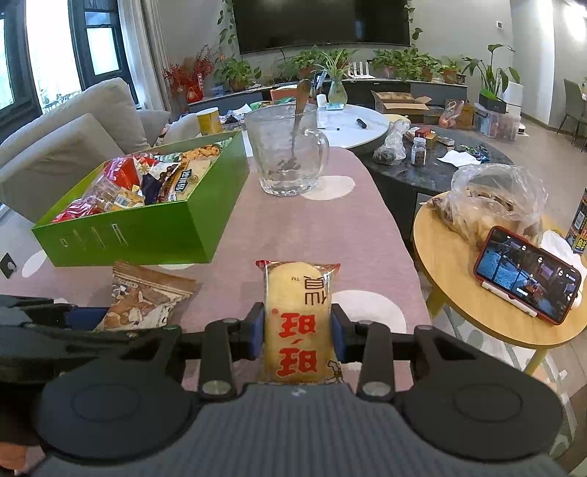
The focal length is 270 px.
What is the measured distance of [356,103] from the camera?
2.143m

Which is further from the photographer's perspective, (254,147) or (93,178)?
(93,178)

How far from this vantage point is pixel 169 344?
2.96 inches

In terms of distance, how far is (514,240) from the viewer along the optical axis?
27.4 centimetres

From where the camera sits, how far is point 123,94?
52.4 centimetres

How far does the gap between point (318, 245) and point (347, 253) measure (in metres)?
0.029

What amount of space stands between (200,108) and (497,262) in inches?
97.76

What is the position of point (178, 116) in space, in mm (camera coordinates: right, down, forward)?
(-1106, -1191, 2175)

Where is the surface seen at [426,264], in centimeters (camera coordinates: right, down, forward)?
(18.3, 2.8, 35.3)

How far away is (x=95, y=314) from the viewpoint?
16.2 centimetres

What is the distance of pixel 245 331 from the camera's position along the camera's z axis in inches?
3.88

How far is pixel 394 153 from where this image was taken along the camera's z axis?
765mm

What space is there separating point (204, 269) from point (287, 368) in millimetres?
151

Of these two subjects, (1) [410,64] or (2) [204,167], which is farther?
(1) [410,64]

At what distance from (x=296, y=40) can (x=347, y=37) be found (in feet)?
1.508

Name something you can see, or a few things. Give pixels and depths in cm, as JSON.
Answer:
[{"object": "yellow rice cracker packet", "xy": [298, 312], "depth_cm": 13.1}]

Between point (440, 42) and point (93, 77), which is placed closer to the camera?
point (93, 77)

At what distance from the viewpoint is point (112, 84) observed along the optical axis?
488 mm
